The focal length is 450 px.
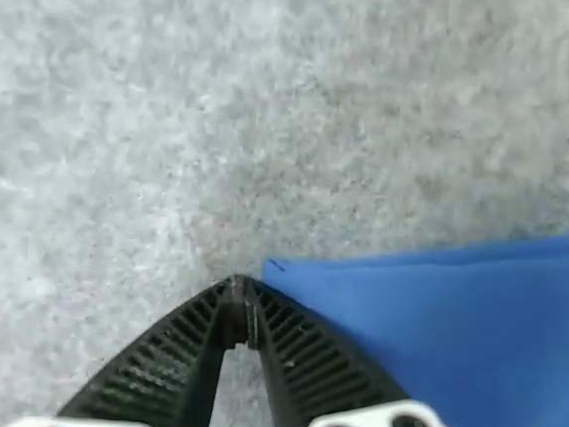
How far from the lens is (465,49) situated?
0.11 metres

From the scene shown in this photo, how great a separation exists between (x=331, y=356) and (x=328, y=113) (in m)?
0.06

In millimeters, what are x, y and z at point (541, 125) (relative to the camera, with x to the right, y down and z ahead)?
(64, -22, 115)

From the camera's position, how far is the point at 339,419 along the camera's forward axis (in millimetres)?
74

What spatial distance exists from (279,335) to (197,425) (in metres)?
0.03

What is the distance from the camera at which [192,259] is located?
0.11m

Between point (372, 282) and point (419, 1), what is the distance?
0.221 feet

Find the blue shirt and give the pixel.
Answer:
(456, 327)

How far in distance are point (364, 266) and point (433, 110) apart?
0.137 feet

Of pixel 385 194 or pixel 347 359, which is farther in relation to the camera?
pixel 385 194

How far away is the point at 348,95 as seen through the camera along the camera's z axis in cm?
10.9

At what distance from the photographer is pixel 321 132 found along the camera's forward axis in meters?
0.11

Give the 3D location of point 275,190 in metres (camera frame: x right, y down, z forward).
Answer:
(-0.002, -0.006, 0.112)

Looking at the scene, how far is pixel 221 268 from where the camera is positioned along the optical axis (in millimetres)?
115

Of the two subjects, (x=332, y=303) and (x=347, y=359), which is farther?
(x=332, y=303)

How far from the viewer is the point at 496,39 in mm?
109

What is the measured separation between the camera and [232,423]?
0.415ft
